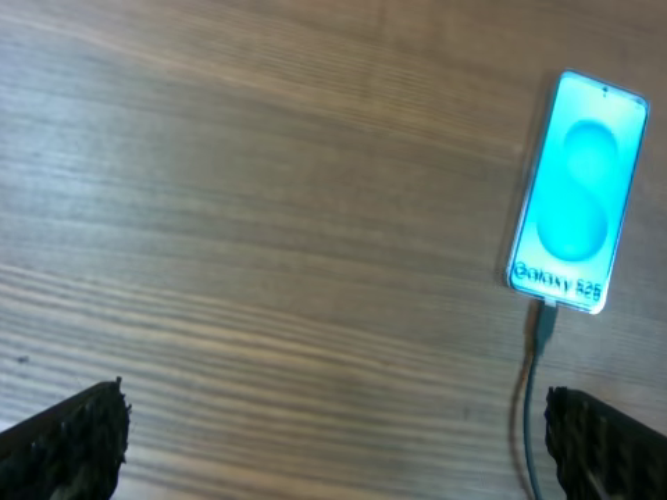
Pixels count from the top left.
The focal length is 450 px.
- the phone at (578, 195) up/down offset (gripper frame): down: 2.4 cm
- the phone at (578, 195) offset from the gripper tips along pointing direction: 21.1 cm
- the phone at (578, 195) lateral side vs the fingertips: right
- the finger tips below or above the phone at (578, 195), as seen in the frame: below
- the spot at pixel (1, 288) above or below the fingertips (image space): above
